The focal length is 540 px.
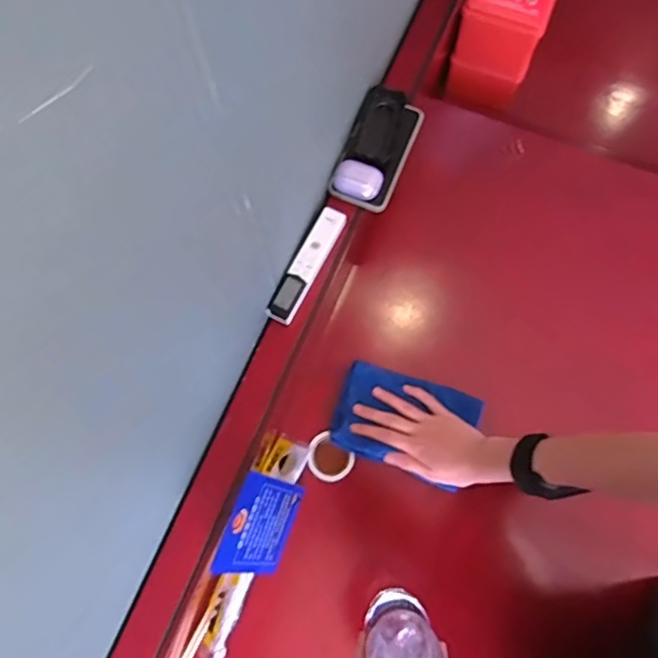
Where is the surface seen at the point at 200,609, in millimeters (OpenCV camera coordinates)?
(-151, 329, 676)

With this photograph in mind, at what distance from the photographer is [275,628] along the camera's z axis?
81.4cm

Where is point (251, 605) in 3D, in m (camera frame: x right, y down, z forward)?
(-0.111, 0.395, 0.822)

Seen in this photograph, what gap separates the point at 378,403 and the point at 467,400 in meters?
0.115

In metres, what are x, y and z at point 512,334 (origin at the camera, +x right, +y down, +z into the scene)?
(0.300, 0.008, 0.886)

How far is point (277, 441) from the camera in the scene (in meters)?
0.703

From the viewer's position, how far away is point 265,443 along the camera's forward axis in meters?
0.705

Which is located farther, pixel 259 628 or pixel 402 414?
pixel 259 628

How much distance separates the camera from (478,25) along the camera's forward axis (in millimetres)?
855

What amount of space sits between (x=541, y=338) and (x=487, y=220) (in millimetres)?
208

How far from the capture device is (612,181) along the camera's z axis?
2.581ft

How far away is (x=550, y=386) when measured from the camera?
862mm

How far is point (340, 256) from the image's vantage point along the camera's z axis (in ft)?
2.228

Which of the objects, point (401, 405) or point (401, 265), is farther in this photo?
point (401, 265)

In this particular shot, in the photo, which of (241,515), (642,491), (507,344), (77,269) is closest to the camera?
(642,491)

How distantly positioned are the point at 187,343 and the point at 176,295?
0.209ft

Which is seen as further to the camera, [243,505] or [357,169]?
[357,169]

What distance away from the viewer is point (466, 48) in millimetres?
902

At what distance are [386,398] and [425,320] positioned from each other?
10.73 inches

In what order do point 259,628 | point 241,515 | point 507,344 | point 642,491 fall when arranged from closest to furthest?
point 642,491 → point 241,515 → point 259,628 → point 507,344

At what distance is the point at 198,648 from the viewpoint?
2.109 ft

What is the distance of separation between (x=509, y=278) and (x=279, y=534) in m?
0.517

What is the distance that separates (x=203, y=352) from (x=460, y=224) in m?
0.468
